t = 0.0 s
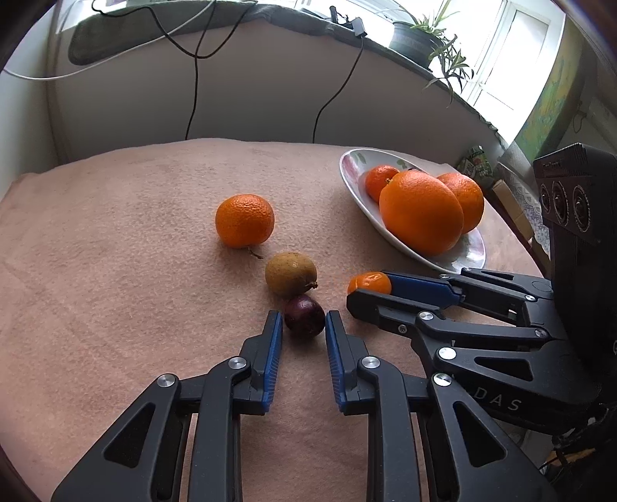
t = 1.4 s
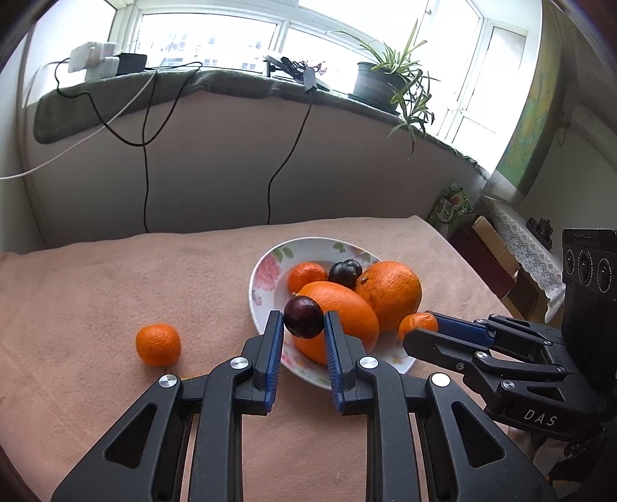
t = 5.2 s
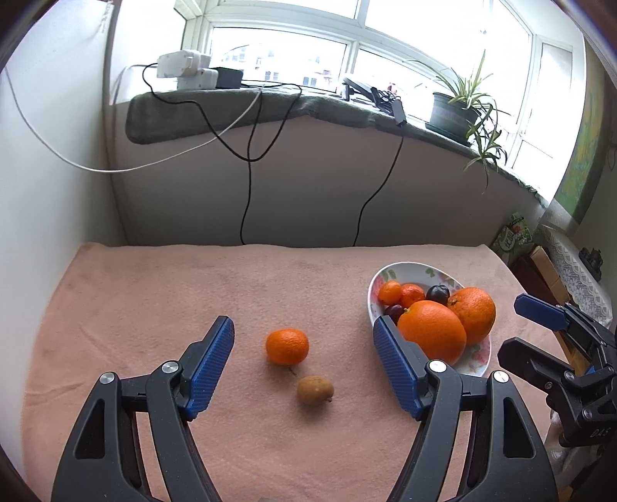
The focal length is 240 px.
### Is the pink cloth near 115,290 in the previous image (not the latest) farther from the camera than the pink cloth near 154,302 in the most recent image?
Nope

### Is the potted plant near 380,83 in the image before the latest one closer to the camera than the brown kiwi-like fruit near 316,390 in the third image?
Nope

